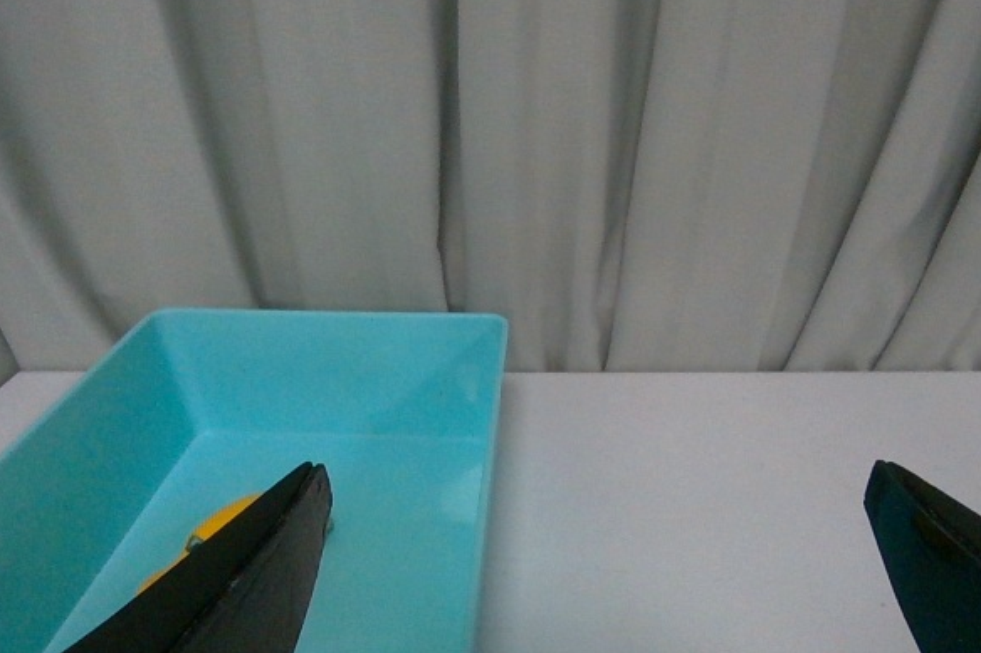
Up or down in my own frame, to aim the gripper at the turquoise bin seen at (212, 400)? Move down.
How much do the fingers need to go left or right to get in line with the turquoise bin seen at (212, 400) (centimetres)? Estimate: 22.6 cm to the left.
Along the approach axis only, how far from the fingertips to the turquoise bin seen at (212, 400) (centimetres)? 29.8 cm from the fingertips.
